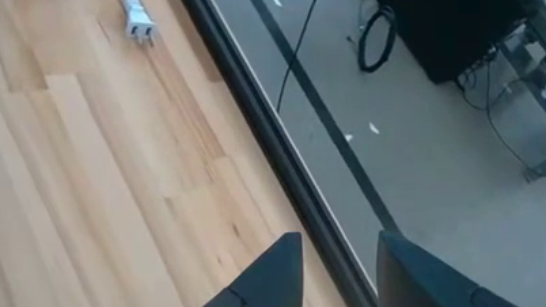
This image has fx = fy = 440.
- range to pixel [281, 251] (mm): 90
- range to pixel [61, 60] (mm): 367
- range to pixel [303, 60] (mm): 1918
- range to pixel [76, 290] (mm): 287
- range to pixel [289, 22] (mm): 2014
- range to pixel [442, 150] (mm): 2072
